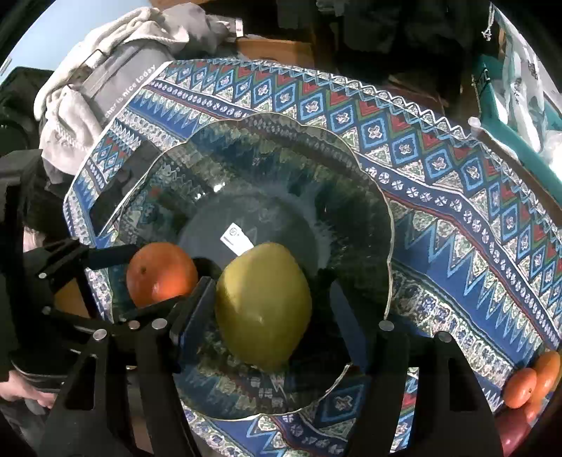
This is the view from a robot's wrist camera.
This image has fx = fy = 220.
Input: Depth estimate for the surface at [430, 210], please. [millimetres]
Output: From where the picture was taken, the surface at [430, 210] is about 135 mm away.
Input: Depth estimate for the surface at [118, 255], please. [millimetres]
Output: From where the picture was taken, the surface at [118, 255] is about 156 mm away.
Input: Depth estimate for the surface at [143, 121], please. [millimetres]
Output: From where the picture was taken, the surface at [143, 121] is about 300 mm away.
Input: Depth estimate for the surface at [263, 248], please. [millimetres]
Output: From where the picture was taken, the surface at [263, 248] is about 139 mm away.
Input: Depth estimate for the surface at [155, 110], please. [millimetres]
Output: From where the picture was taken, the surface at [155, 110] is about 297 mm away.
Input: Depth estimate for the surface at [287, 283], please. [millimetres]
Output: From where the picture was taken, the surface at [287, 283] is about 123 mm away.
